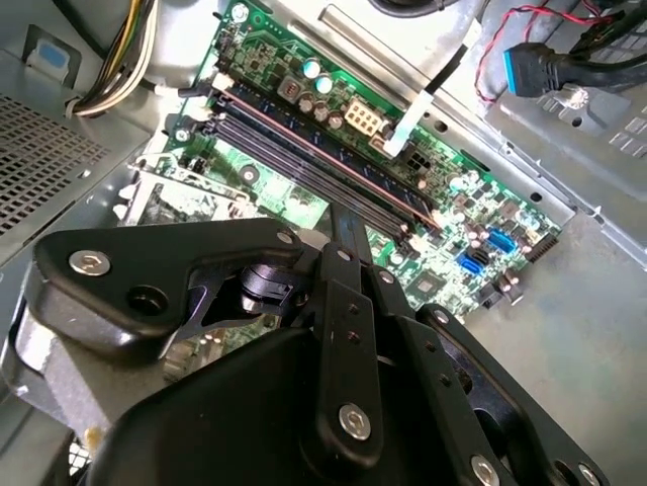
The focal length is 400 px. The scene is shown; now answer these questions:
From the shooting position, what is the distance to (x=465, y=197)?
0.25m

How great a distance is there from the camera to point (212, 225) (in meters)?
0.10

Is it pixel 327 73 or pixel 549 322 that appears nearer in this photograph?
pixel 327 73

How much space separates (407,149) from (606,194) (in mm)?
110

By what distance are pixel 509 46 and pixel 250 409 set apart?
23.6 centimetres

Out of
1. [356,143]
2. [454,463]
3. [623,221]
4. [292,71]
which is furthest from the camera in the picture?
[356,143]

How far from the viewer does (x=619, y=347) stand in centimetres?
20.7

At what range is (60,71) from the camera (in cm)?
21.9

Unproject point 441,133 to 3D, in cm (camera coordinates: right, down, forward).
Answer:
(7.2, -6.6, 24.1)

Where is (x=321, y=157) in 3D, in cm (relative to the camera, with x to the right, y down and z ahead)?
(0.0, -4.4, 20.7)

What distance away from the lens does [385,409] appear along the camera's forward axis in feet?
0.26

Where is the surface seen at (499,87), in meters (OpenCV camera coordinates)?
(0.103, -0.090, 0.231)

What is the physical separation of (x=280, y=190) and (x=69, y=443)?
186 millimetres

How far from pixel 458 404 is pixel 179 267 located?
6.1cm

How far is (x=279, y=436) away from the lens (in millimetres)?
62

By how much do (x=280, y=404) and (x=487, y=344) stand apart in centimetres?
25.4

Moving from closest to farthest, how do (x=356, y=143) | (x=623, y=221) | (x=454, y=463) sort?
1. (x=454, y=463)
2. (x=623, y=221)
3. (x=356, y=143)

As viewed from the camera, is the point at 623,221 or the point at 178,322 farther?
the point at 623,221

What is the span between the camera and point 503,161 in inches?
9.93

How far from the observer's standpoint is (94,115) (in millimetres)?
214

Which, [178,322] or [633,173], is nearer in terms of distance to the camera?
[178,322]

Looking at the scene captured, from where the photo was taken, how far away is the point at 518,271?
28.7cm

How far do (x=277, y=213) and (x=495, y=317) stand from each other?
17.4 cm
